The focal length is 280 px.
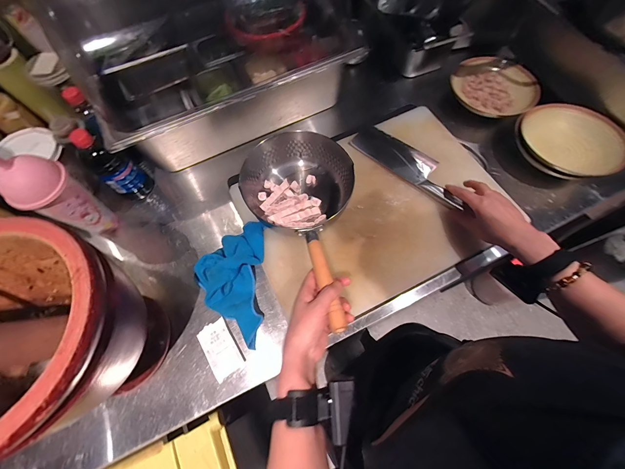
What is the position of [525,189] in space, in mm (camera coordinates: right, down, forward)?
(456, -97, 591)

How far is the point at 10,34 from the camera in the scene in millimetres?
499

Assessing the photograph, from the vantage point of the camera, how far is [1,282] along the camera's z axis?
35.4 cm

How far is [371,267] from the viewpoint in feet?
1.63

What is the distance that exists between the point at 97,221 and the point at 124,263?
0.306ft

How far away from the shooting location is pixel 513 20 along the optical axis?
2.136 ft

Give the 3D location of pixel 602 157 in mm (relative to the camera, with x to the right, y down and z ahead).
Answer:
(646, -172, 614)

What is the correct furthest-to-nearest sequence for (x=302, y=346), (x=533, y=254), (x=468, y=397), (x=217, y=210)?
(x=217, y=210), (x=533, y=254), (x=302, y=346), (x=468, y=397)

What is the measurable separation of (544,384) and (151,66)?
0.76 m

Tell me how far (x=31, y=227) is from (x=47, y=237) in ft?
0.06

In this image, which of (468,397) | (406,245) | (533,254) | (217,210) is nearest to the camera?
(468,397)

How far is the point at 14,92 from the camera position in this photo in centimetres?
52.5

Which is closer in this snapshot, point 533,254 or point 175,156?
point 533,254

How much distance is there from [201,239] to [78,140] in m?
0.26

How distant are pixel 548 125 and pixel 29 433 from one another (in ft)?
3.22

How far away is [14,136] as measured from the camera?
515 millimetres

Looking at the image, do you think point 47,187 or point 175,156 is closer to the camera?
point 47,187

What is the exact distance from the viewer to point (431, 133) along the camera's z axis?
1.984 feet

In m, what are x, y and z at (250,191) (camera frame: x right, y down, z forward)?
(-0.121, -0.084, 0.535)

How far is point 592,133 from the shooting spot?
587 mm

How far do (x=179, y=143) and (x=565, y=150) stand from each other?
0.87 m

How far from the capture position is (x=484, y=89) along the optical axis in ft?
2.17

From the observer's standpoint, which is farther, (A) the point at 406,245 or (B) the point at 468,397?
(A) the point at 406,245
